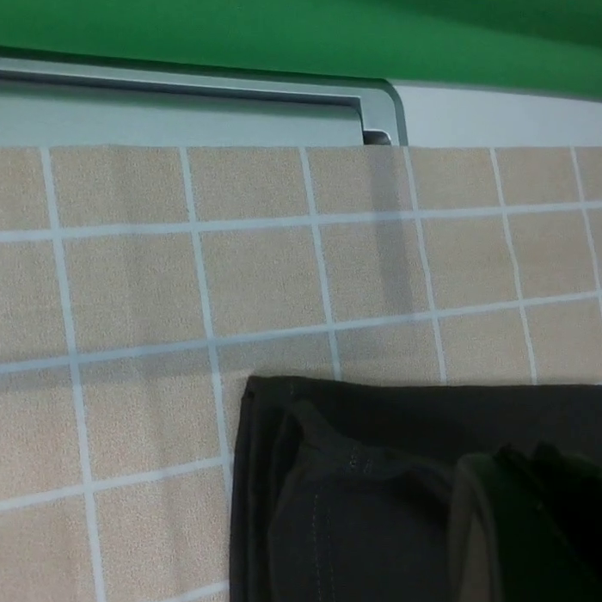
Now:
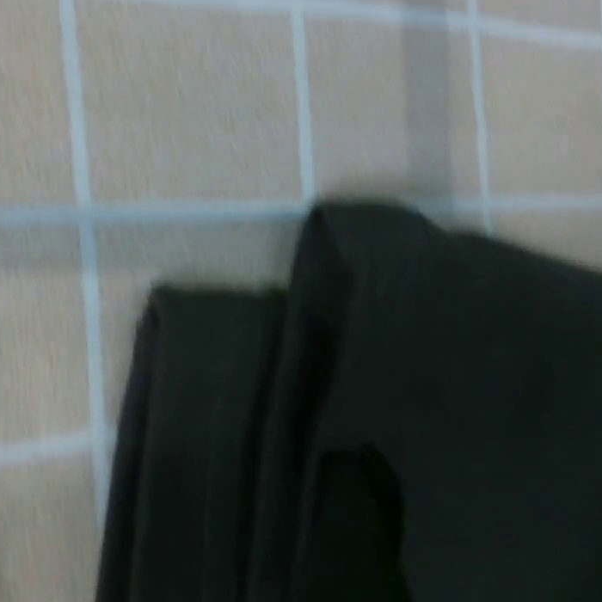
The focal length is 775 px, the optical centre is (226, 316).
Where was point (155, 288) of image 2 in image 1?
[250, 376]
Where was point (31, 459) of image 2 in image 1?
[192, 474]
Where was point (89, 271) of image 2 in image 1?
[215, 371]
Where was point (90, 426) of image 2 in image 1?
[220, 455]
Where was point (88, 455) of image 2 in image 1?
[220, 469]
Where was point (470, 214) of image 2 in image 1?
[425, 323]
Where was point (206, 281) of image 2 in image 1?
[275, 374]
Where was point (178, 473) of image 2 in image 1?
[268, 479]
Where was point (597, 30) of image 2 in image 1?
[498, 205]
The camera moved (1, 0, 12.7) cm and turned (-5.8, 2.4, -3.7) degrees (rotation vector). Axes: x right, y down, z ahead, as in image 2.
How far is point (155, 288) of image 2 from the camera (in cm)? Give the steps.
Match in image 1: (250, 376)
Lens distortion: small
Without the rotation = (250, 376) rotated by (5.8, -2.4, 3.7) degrees = (216, 298)
Disparity in x = 216 - 155 = 61 px
Pixels from centre = 216 - 226 = -10 px
Depth = (focal length * move right - pixels from centre * move ahead) / disparity = (775 * 1 - (-10) * 12.7) / 61 = (775 - (-127)) / 61 = 902 / 61 = 14.8 cm
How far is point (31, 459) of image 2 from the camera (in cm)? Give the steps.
Match in image 1: (192, 474)
Lens distortion: small
Without the rotation = (192, 474) rotated by (5.8, -2.4, 3.7) degrees = (153, 391)
Disparity in x = 153 - 31 = 122 px
Pixels from centre = 153 - 226 = -73 px
Depth = (focal length * move right - pixels from centre * move ahead) / disparity = (775 * 1 - (-73) * 12.7) / 122 = (775 - (-927.1)) / 122 = 1702.1 / 122 = 14.0 cm
